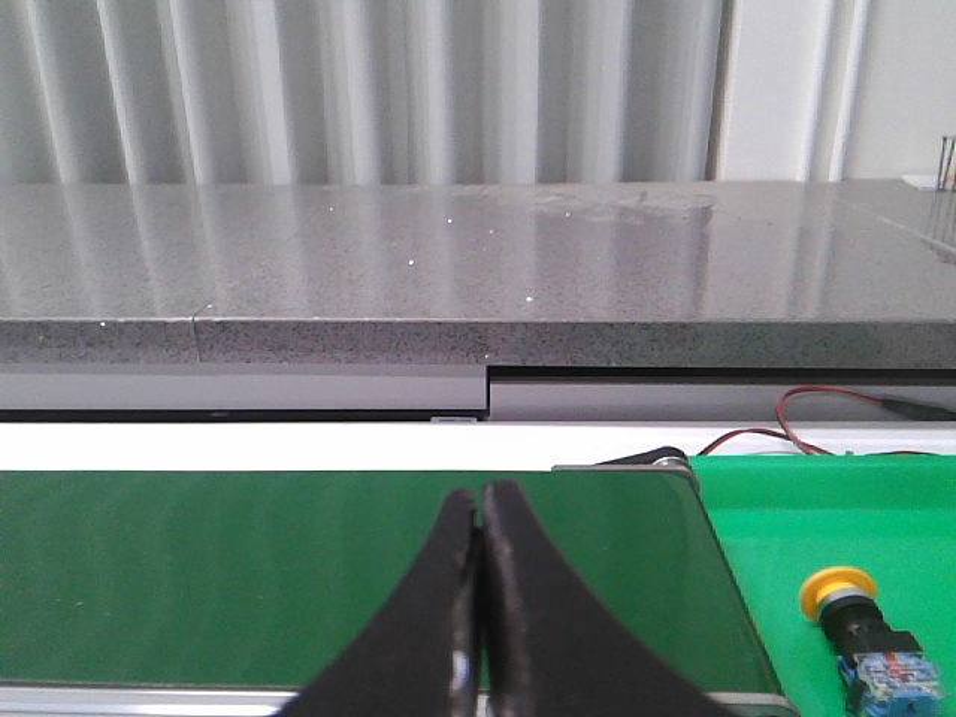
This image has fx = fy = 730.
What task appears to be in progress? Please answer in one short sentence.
The gripper is positioned over a dark green surface and holds no visible object, so no specific task is evident.
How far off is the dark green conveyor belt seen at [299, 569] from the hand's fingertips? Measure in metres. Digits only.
0.24
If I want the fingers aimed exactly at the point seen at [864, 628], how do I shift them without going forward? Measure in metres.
0.18 right, 0.18 down
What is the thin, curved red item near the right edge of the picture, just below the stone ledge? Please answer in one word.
Wire
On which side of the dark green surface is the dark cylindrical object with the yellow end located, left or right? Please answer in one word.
Right
